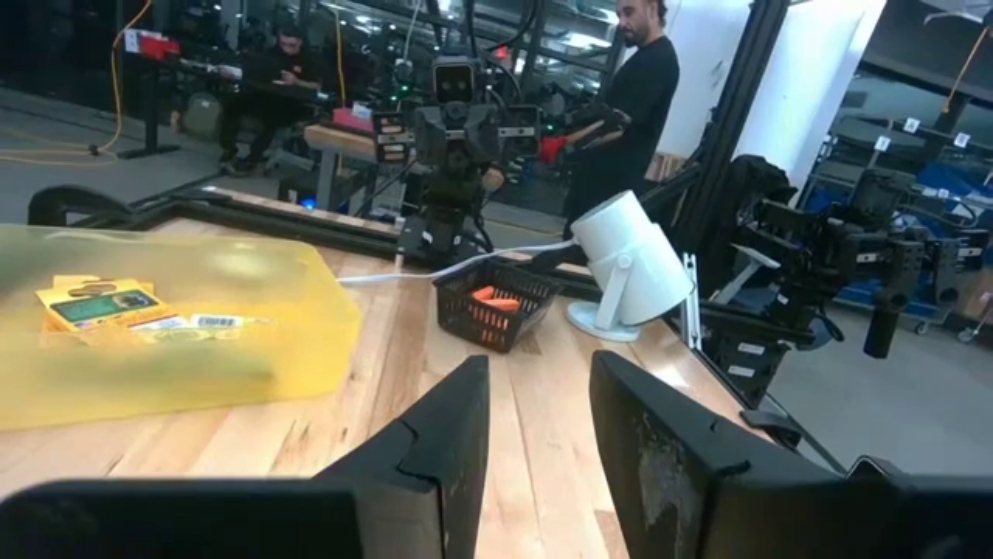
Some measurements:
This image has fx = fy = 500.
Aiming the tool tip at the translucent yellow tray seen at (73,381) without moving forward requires 267 mm left and 101 mm down.
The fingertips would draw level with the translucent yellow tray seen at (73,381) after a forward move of 164 mm.
